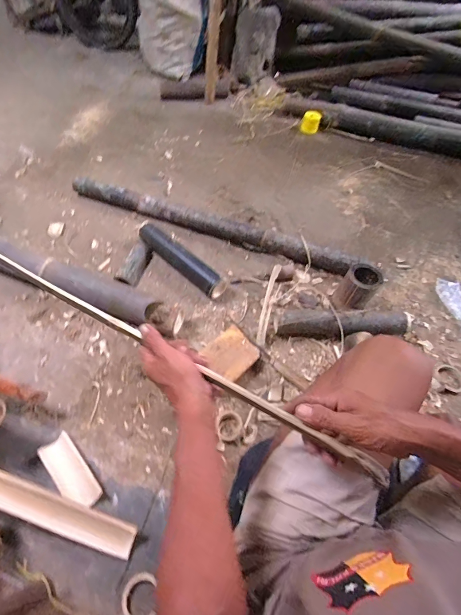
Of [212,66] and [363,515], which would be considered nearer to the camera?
[363,515]

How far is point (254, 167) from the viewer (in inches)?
60.09

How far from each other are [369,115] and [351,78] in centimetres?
40.0

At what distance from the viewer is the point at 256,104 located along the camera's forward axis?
1803mm

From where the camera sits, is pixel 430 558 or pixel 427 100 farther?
pixel 427 100

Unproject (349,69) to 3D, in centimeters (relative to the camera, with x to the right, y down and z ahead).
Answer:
(63.3, -127.7, 177.5)

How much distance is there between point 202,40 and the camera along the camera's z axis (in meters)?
1.671

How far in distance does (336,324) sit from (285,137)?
112.7cm

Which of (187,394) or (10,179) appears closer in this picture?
(187,394)

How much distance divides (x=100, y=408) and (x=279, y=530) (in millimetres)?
526

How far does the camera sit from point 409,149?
1591 mm

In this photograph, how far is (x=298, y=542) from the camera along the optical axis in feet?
1.360

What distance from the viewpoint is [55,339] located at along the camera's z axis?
871mm

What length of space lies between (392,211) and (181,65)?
1.327 meters

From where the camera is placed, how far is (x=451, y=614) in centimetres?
16.3

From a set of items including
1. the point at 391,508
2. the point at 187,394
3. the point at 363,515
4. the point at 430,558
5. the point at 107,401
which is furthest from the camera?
the point at 107,401

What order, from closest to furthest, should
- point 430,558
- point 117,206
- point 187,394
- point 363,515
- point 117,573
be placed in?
point 430,558
point 187,394
point 363,515
point 117,573
point 117,206

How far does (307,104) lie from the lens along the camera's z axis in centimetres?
164.9

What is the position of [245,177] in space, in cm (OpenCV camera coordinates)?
(5.8, -54.7, 136.5)

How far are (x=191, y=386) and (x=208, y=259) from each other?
2.238ft

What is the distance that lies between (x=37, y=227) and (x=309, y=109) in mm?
1354

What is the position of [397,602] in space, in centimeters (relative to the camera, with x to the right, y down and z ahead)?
(8.4, 15.0, 17.4)

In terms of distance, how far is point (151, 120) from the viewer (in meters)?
1.578
